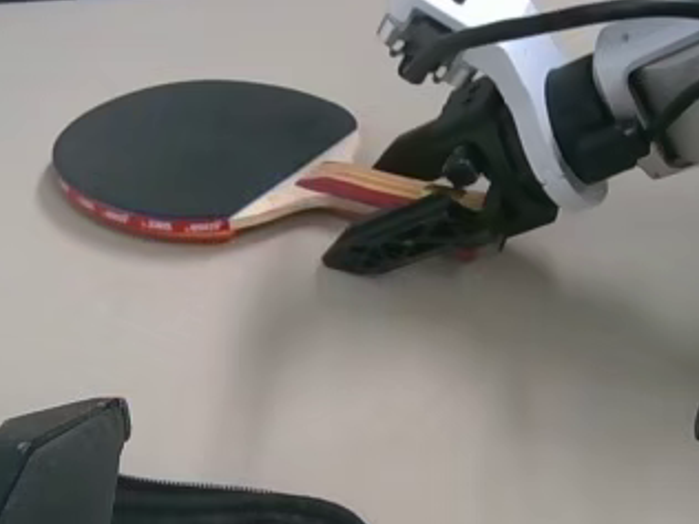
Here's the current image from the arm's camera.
[request] Pixel <270, 231> and pixel <178, 469>: which is further from the camera?
[reply] pixel <270, 231>
[request] Which one's further back, pixel <485, 89> or pixel <94, 286>?
[reply] pixel <94, 286>
[request] Depth to pixel <153, 489>, please. I need it in inches. Number only.
[reply] 11.9
[request] I want to know how far pixel <534, 250> is from the camera. I need it in inches. Number only.
[reply] 15.6
[request] distance camera pixel <390, 430>
I need it in inches. Number only.
[reply] 12.8
